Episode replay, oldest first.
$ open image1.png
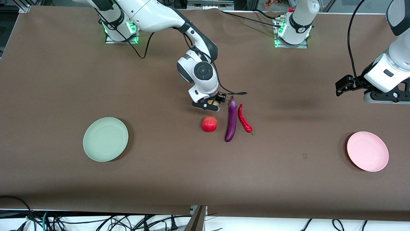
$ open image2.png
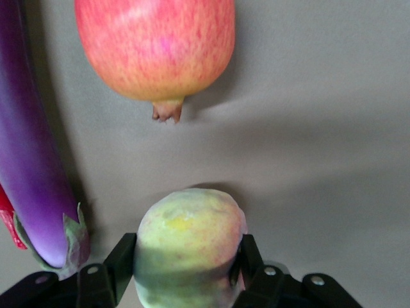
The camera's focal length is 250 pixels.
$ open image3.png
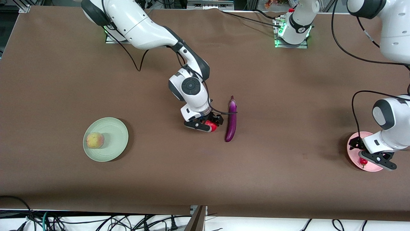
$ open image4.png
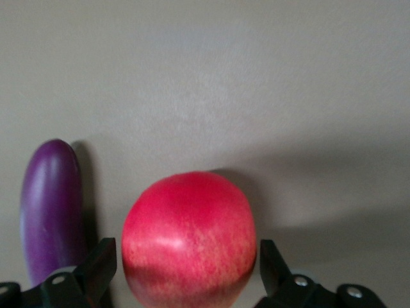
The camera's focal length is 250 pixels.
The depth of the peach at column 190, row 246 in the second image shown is 5.0 in.
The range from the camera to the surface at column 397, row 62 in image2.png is 6.0 in.
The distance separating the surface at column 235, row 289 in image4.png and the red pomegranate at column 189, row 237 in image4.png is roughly 1.4 in.
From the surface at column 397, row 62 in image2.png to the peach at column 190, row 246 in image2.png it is 6.5 in.
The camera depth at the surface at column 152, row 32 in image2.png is 3.8 in.
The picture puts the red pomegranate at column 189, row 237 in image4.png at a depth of 4.2 in.
